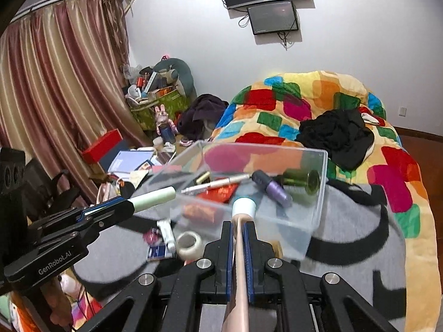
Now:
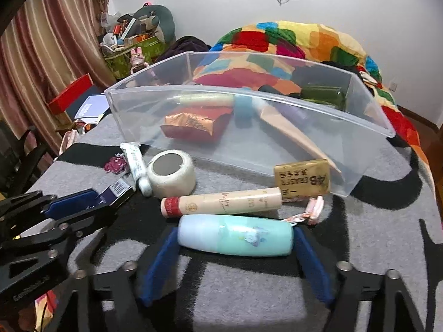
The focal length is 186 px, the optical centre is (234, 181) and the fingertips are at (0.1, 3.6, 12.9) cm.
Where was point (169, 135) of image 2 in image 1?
[187, 217]
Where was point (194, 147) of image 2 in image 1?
[204, 226]
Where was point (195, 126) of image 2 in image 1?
[203, 215]
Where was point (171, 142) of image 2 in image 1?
[189, 222]
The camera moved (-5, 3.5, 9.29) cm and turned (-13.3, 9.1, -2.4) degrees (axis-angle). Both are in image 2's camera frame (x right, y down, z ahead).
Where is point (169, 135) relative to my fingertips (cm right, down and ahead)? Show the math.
Same point in image 1: (187, 217)
Lens distortion: too large to triangulate
Depth ≈ 16.4 cm
Right of the camera ≈ -6.2 cm
Down from the camera ≈ -4.4 cm
From the fingertips = (right, down, depth) − fingertips = (-6.2, -4.4, 16.4) − (0.1, 3.6, 12.9) = (-6.3, -8.0, 3.5) cm
Between the fingers? no
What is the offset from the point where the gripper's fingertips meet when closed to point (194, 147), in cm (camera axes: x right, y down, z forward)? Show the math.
Same point in image 1: (204, 226)
Lens distortion: too large to triangulate
Depth ≈ 16.6 cm
Right of the camera ≈ -3.7 cm
Down from the camera ≈ -3.2 cm
From the fingertips = (right, down, depth) − fingertips = (-3.7, -3.2, 16.6) − (0.1, 3.6, 12.9) = (-3.8, -6.8, 3.7) cm
Between the fingers? no
